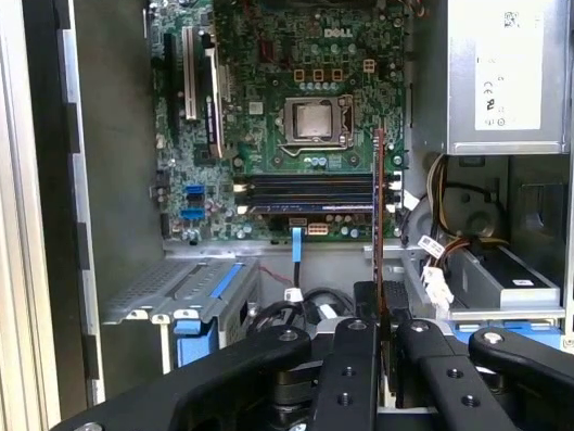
[request] What width must the gripper clear to close on the CPU socket (millimetres)? Return JSON.
[reply] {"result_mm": 69}
[request] distance camera the green motherboard
Use millimetres. Return JSON.
[reply] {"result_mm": 409}
[request] The CPU socket seen at [316, 122] from the green motherboard seen at [304, 75], distance (millimetres)? Return JSON.
[reply] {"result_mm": 46}
